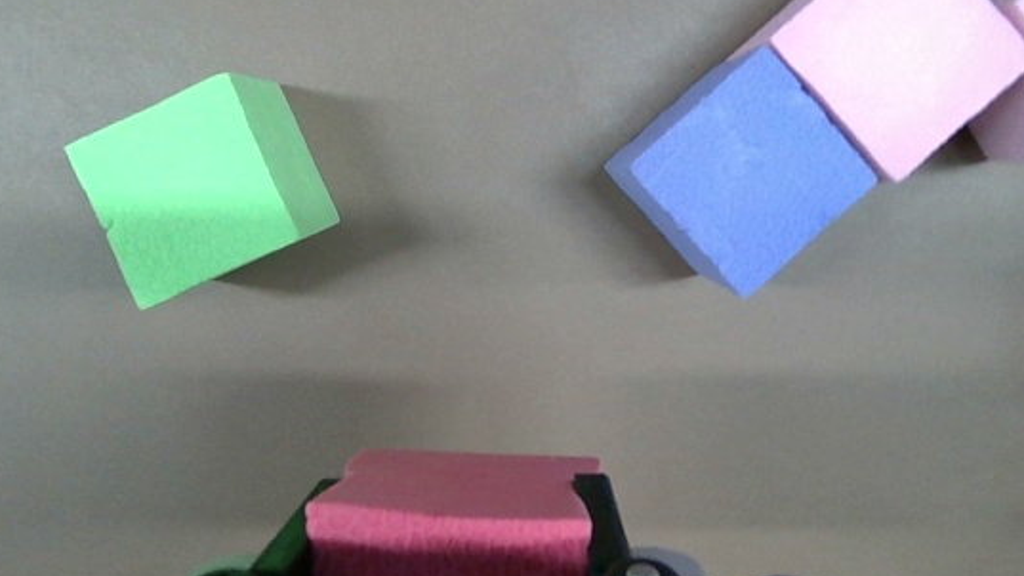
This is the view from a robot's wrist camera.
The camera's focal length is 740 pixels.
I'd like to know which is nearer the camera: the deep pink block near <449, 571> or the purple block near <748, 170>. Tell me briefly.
Looks like the deep pink block.

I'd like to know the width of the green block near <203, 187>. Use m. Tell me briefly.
0.075 m

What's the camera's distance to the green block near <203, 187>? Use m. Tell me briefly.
It's roughly 0.233 m from the lens.

